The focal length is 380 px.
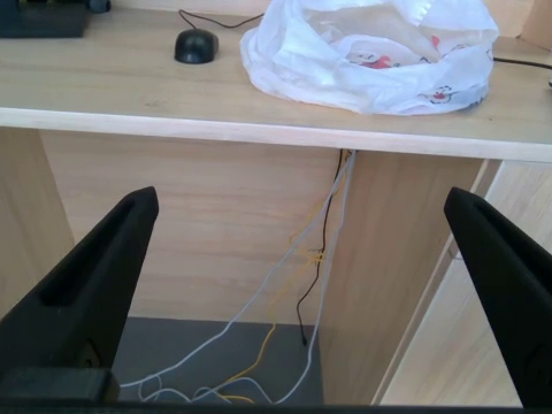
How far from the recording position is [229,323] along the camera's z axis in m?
1.210

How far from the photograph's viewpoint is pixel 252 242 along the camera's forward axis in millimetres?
1031

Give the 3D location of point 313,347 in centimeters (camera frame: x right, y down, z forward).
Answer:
(11.5, 44.2, 116.4)

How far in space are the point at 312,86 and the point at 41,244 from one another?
0.812m

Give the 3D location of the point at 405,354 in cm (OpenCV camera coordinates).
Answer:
(19.1, 22.0, 55.0)

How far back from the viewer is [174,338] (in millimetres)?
1175

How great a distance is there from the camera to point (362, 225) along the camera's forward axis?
76.3 cm

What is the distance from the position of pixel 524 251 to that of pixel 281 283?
103.7cm

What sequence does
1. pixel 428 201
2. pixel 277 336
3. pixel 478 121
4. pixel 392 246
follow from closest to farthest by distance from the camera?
pixel 478 121 < pixel 428 201 < pixel 392 246 < pixel 277 336

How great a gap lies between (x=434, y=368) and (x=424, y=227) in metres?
0.237

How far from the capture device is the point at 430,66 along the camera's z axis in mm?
350

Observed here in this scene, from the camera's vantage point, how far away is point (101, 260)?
0.093 metres

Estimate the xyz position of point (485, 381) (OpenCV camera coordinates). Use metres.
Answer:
(0.337, 0.280, 0.592)

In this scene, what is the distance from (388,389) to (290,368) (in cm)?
56.7

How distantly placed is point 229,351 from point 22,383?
3.849ft

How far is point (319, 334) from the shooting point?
3.821 ft

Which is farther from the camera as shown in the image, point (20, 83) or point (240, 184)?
point (240, 184)

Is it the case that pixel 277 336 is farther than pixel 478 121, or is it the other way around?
pixel 277 336

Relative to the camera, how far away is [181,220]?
991 mm

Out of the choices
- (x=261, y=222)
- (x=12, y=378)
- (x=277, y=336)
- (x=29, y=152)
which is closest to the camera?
(x=12, y=378)

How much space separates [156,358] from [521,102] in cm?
112.4

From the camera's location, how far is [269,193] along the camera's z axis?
0.926 m

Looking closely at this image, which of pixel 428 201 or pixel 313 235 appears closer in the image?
pixel 428 201
